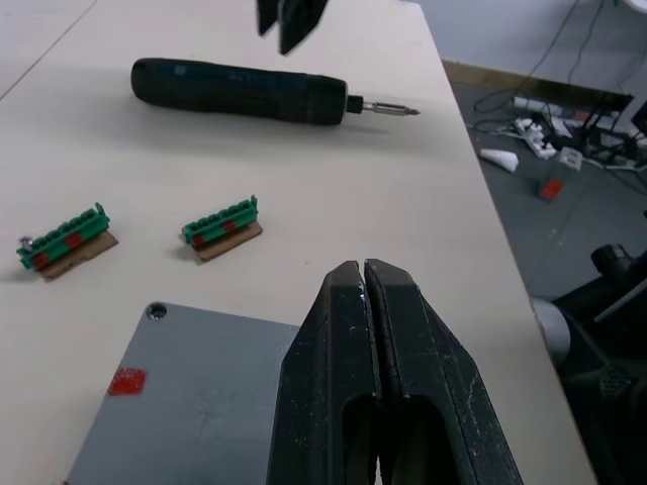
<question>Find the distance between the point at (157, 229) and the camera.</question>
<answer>It's 0.231 metres away.</answer>
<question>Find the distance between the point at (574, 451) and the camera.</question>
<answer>It's 0.178 metres away.</answer>
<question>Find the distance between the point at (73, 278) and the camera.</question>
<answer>It's 0.205 metres away.</answer>
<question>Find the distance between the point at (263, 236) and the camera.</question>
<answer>It's 0.237 metres away.</answer>
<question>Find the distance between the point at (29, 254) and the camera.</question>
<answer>It's 0.193 metres away.</answer>
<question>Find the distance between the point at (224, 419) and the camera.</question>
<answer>It's 0.121 metres away.</answer>
